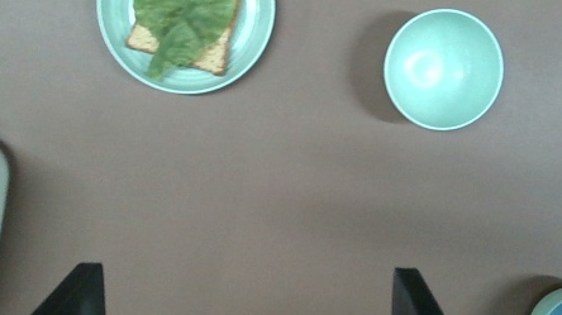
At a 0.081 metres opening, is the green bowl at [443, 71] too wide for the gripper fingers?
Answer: Yes.
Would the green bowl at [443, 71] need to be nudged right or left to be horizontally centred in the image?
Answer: left
